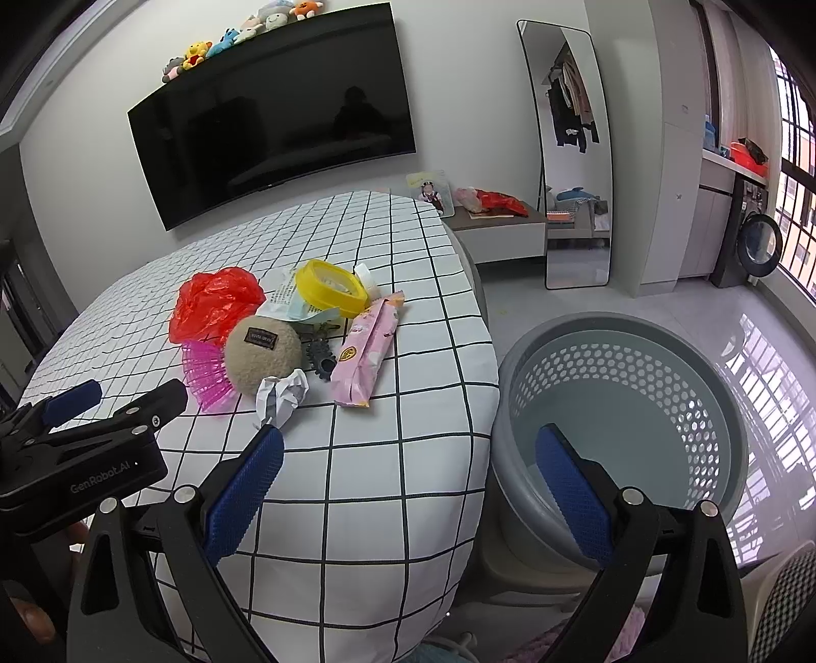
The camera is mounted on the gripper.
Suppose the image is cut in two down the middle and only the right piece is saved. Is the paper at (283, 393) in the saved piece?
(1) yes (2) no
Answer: (2) no
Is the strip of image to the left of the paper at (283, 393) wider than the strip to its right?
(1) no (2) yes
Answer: (1) no
